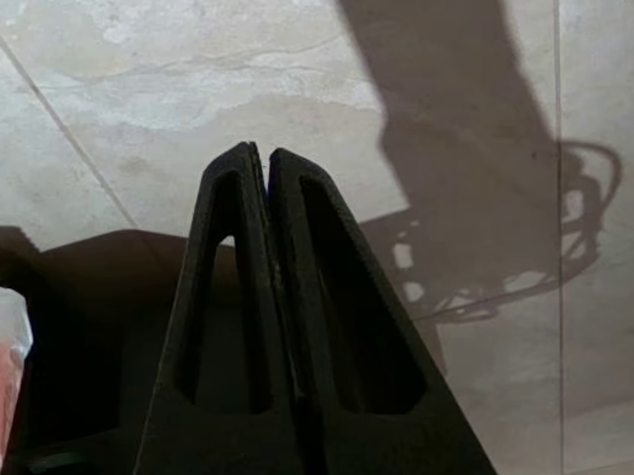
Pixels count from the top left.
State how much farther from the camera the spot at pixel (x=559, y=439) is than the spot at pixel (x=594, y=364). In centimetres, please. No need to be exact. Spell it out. sixteen centimetres
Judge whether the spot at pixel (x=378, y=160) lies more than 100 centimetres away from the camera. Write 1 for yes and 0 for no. 0
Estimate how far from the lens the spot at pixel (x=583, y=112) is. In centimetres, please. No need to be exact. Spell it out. fifty-six centimetres
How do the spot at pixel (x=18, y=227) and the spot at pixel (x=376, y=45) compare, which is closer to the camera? the spot at pixel (x=376, y=45)
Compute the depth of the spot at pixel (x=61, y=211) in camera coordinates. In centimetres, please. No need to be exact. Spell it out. fifty-four centimetres
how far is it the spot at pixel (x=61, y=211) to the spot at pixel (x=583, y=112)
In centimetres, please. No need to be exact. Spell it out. thirty-seven centimetres
